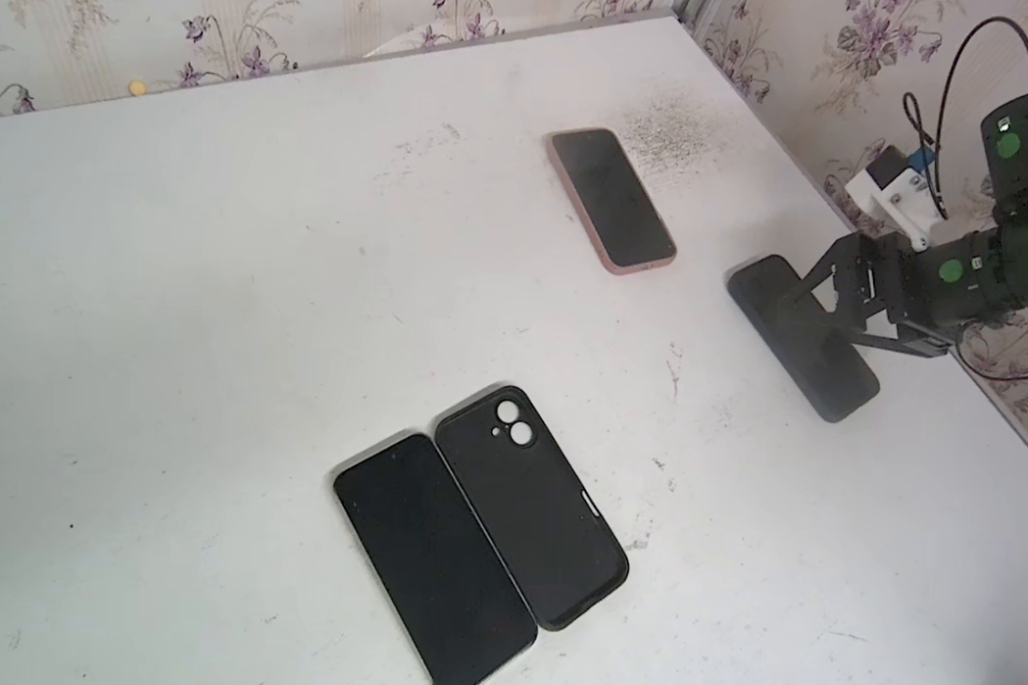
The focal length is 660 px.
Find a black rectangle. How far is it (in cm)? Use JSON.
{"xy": [465, 615], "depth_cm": 40.1}
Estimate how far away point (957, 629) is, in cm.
50.0
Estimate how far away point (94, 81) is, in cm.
52.6
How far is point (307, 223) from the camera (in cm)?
50.9
